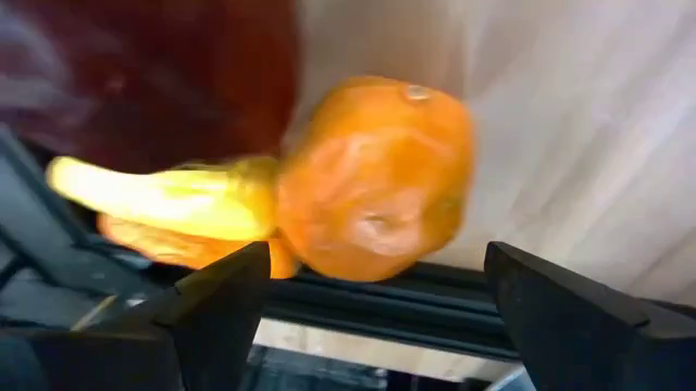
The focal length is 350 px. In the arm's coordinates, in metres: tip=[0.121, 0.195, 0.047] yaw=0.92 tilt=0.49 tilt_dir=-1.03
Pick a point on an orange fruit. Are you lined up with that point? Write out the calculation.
Orange fruit: pixel (375, 179)
Spot straight below the gripper: (385, 245)
Error right in the image ≈ -0.006 m
Error up in the image ≈ 0.021 m
Image right, in the arm's axes = (cos(yaw), sin(yaw)) = (cos(0.92), sin(0.92)) = (0.606, 0.796)
Image up, in the arm's axes = (-sin(yaw), cos(yaw)) = (-0.796, 0.606)
Move = error right × image right + error up × image up = -0.006 × (0.606, 0.796) + 0.021 × (-0.796, 0.606) = (-0.020, 0.008) m
New position = tip + move = (0.121, 0.195) + (-0.020, 0.008) = (0.101, 0.203) m
Distance to move = √((-0.020)² + 0.008²) = 0.022 m
Lined up (within 0.02 m)? 0.022 ≥ 0.02, so no
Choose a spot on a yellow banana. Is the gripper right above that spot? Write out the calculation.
Yellow banana: pixel (164, 196)
Spot straight below the gripper: (385, 245)
Error right in the image ≈ -0.095 m
Error up in the image ≈ -0.013 m, ignoring height (the point only appears above the landing spot because of the viewpoint)
Image right, in the arm's axes = (cos(yaw), sin(yaw)) = (cos(0.92), sin(0.92)) = (0.606, 0.796)
Image up, in the arm's axes = (-sin(yaw), cos(yaw)) = (-0.796, 0.606)
Move = error right × image right + error up × image up = -0.095 × (0.606, 0.796) + (-0.013) × (-0.796, 0.606) = (-0.047, -0.083) m
New position = tip + move = (0.121, 0.195) + (-0.047, -0.083) = (0.074, 0.112) m
Distance to move = √((-0.047)² + (-0.083)²) = 0.095 m
Lined up (within 0.02 m)? 0.095 ≥ 0.02, so no
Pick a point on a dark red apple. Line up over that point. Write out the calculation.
Dark red apple: pixel (164, 65)
Spot straight below the gripper: (385, 245)
Error right in the image ≈ -0.049 m
Error up in the image ≈ 0.059 m
Image right, in the arm's axes = (cos(yaw), sin(yaw)) = (cos(0.92), sin(0.92)) = (0.606, 0.796)
Image up, in the arm's axes = (-sin(yaw), cos(yaw)) = (-0.796, 0.606)
Move = error right × image right + error up × image up = -0.049 × (0.606, 0.796) + 0.059 × (-0.796, 0.606) = (-0.077, -0.003) m
New position = tip + move = (0.121, 0.195) + (-0.077, -0.003) = (0.044, 0.192) m
Distance to move = √((-0.077)² + (-0.003)²) = 0.077 m
Lined up before the move (within 0.02 m)? 0.077 ≥ 0.02, so no
